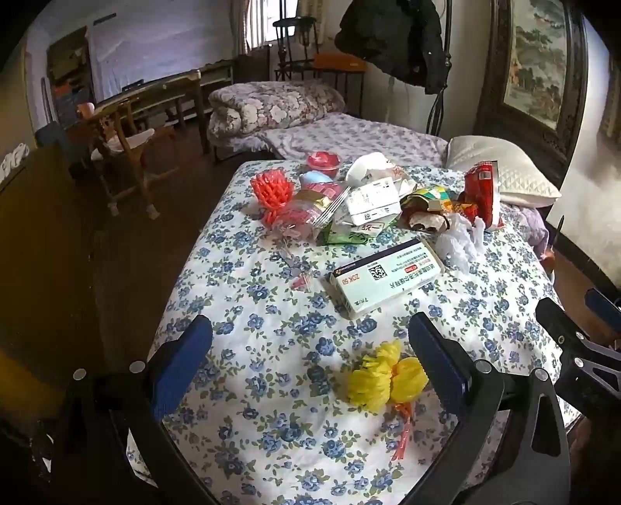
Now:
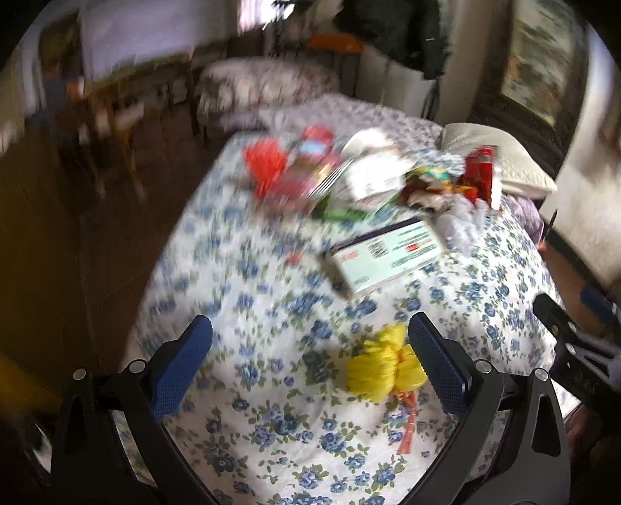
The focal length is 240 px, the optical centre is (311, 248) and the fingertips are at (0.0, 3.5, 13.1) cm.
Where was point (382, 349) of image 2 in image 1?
[379, 363]
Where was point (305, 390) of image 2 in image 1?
[309, 401]
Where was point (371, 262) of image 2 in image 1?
[372, 283]
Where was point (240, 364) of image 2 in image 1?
[251, 378]
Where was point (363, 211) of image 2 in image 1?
[365, 235]
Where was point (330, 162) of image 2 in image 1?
[333, 189]
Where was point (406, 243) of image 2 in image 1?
[405, 264]
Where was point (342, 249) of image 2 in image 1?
[344, 272]
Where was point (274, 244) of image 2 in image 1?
[282, 269]
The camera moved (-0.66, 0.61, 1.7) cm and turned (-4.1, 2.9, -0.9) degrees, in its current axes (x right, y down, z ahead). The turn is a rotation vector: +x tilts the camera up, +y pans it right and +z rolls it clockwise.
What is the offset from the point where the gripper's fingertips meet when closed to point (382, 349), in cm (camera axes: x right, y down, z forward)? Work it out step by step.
Match in image 1: (379, 363)
Lens distortion: large, but it mostly cancels out here
Without the rotation = (379, 363) rotated by (4.1, -2.9, 0.9) degrees = (363, 342)
Shift in x = 363 − 382 = -19 px
Pixels from centre = 363 − 311 = 52 px
Depth = (focal length × move right − pixels from centre × move ahead) / shift = (240 × (-0.66) − 52 × 1.7) / (-19) = (-158.4 − 88.4) / (-19) = -246.8 / (-19) = 13.0 cm
Right of the camera ≈ 4.2 cm
Down from the camera ≈ 5.9 cm
From the fingertips = (right, down, depth) − fingertips = (4.2, 5.9, 13.0) − (0.0, 3.5, 13.1) = (4.2, 2.4, -0.1) cm
Between the fingers? no
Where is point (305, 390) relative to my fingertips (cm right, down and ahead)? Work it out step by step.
Match in image 1: (309, 401)
Lens distortion: too large to triangulate
Depth ≈ 14.1 cm
Right of the camera ≈ -0.4 cm
Down from the camera ≈ 9.5 cm
From the fingertips = (right, down, depth) − fingertips = (-0.4, 9.5, 14.1) − (0.0, 3.5, 13.1) = (-0.4, 6.0, 1.0) cm
Between the fingers? no
